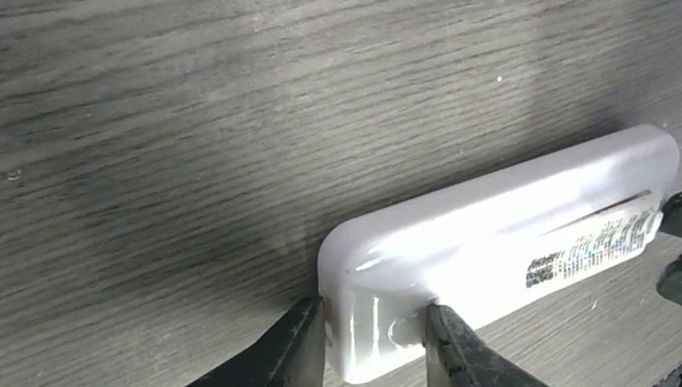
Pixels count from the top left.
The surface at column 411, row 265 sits fourteen centimetres from the camera.
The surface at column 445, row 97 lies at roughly fifteen centimetres from the camera.
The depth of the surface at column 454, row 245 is fifteen centimetres.
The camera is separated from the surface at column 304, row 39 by twelve centimetres.
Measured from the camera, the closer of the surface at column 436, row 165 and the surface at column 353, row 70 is the surface at column 353, row 70.
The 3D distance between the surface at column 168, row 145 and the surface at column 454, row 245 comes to seven centimetres.
